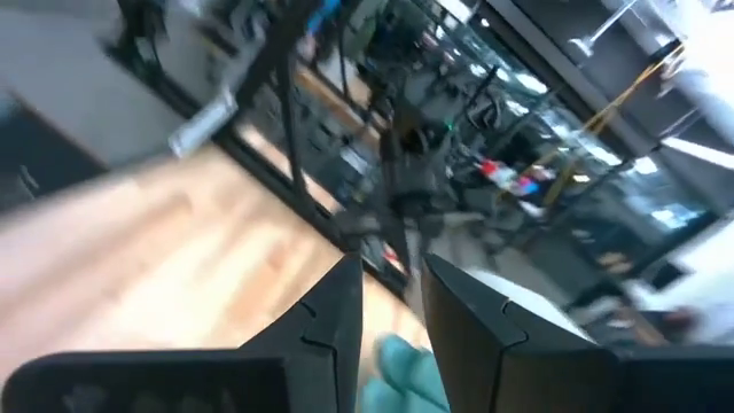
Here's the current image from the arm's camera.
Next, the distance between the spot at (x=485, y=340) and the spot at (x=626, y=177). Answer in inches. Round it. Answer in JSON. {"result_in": 199}
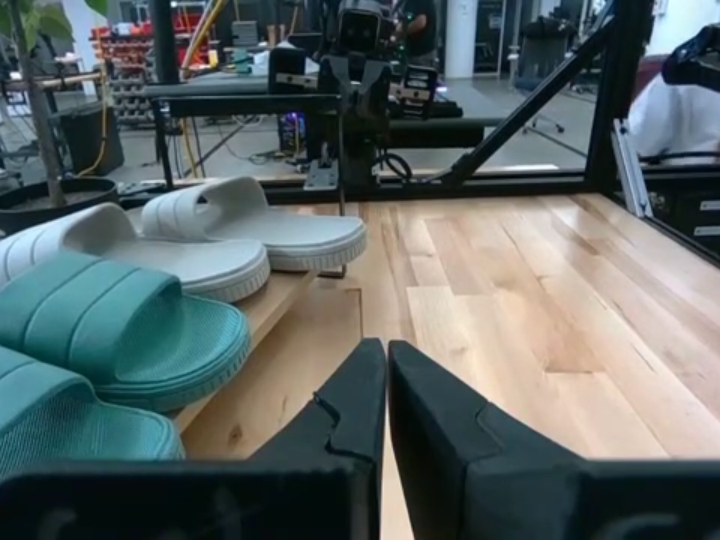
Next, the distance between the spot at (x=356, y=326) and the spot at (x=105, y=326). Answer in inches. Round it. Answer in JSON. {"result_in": 6}
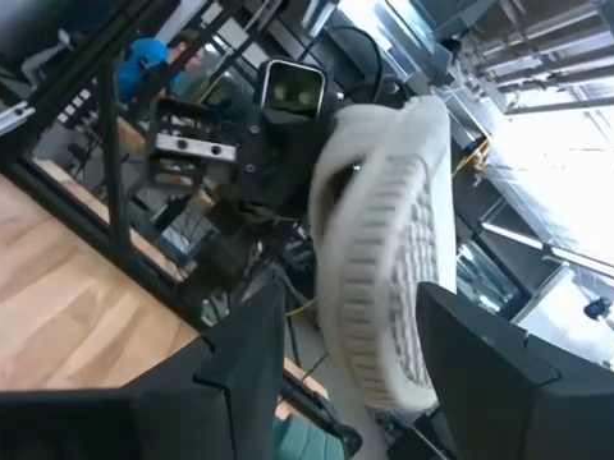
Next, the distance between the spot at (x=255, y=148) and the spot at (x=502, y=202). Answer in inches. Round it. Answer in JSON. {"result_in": 192}
